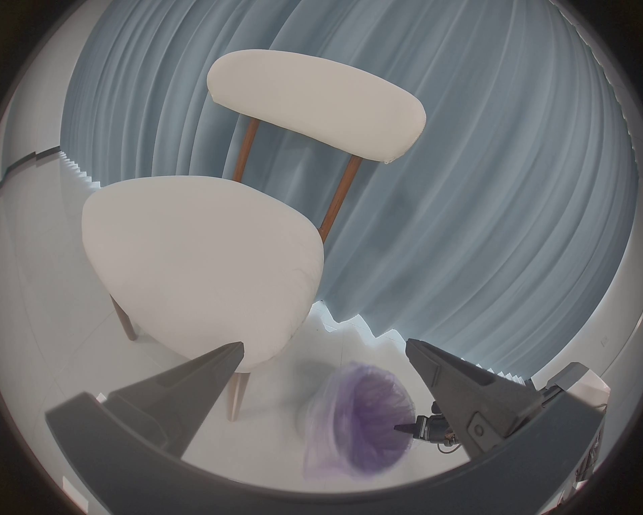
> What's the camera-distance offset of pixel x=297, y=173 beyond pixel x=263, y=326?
13.2 inches.
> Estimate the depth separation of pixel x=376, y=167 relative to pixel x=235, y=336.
11.8 inches.
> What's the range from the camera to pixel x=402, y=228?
20.6 inches.
